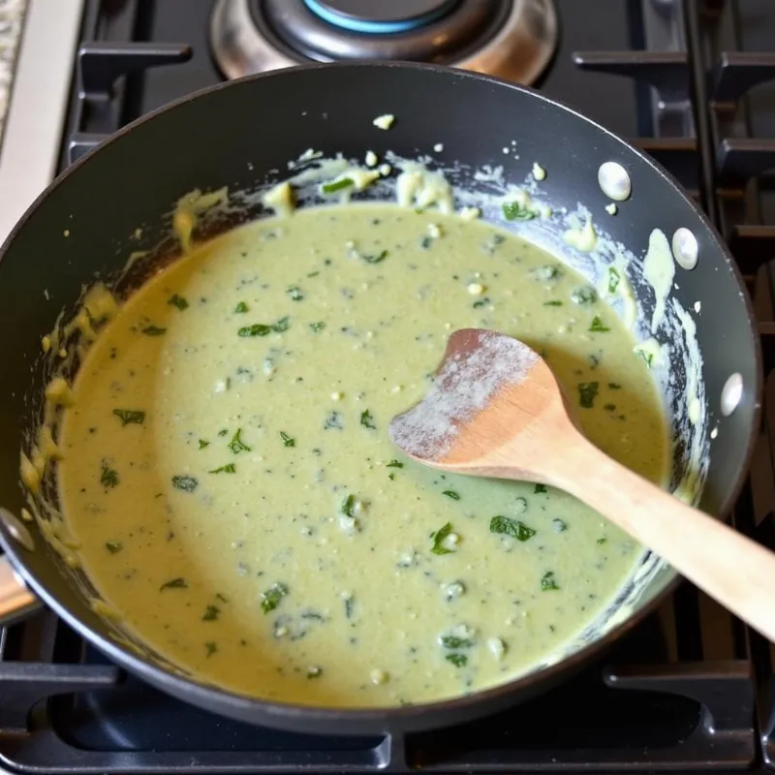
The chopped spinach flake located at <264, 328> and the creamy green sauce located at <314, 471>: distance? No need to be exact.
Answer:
70 mm
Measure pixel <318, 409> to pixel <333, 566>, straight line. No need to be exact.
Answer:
67 mm
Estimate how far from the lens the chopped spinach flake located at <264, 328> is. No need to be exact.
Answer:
612 mm
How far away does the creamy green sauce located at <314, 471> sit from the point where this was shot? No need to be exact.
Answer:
572 mm
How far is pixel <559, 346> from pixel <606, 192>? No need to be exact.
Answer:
63 mm
